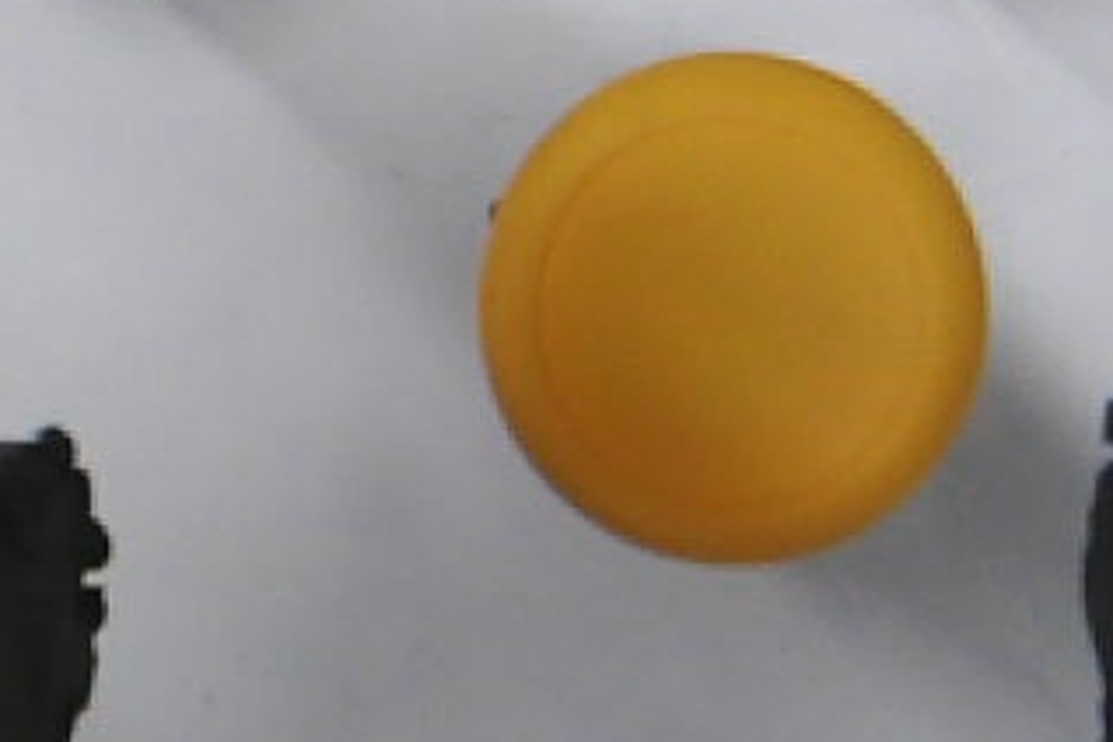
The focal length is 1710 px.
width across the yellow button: 0.038 m
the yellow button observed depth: 0.127 m
